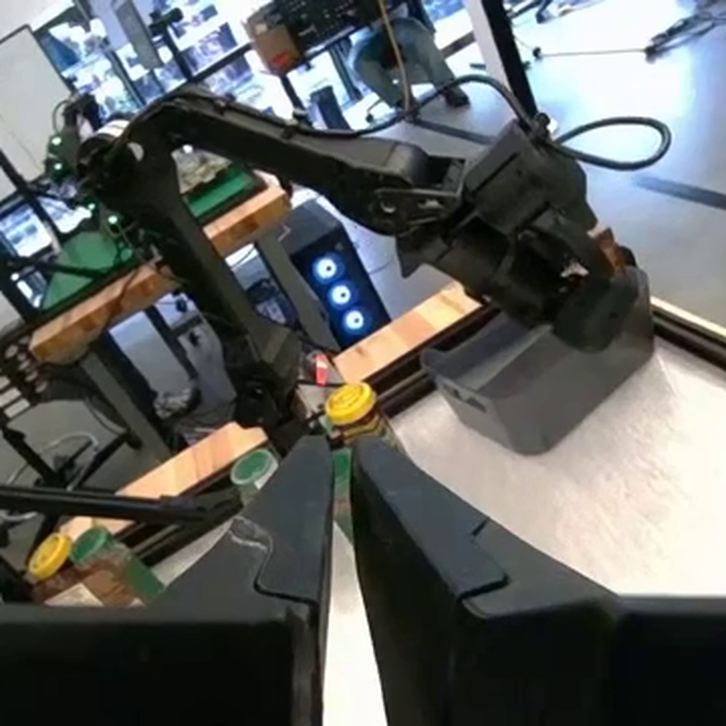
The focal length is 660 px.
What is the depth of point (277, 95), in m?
4.395
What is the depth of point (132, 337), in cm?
312.1
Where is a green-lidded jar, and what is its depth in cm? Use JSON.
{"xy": [119, 577], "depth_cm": 62.7}
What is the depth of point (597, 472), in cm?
55.7
